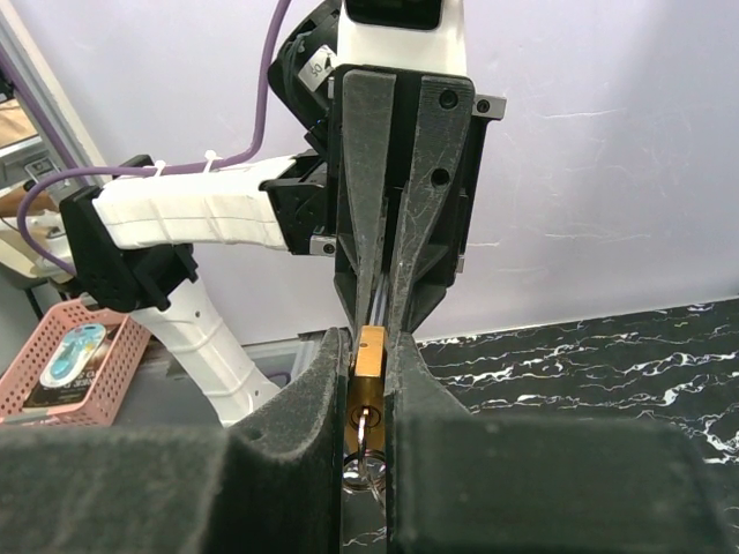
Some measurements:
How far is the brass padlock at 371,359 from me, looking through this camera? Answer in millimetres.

134 millimeters

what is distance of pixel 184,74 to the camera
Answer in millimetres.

696 millimeters

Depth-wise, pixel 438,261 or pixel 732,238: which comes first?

pixel 438,261

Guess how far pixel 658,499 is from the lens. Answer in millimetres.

29 millimeters

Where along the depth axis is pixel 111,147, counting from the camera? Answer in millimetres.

769 millimeters

